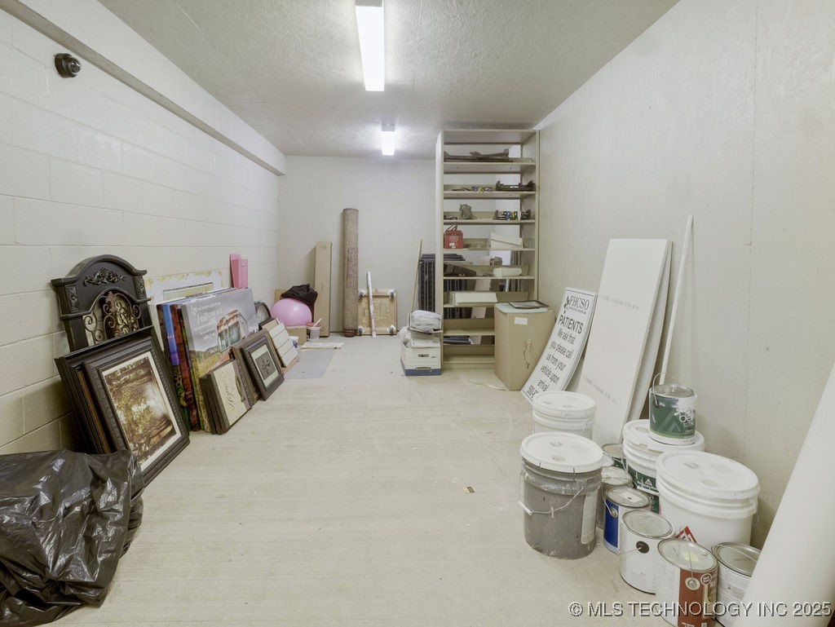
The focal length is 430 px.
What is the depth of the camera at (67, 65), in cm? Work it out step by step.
Edges: (54, 64), (81, 64)
True size ≈ 13.0 cm
Size in pixels = 81 - 54 = 27 px
Depth = focal length × true size / size in pixels = 430 × 13.0 / 27 = 207.0 cm
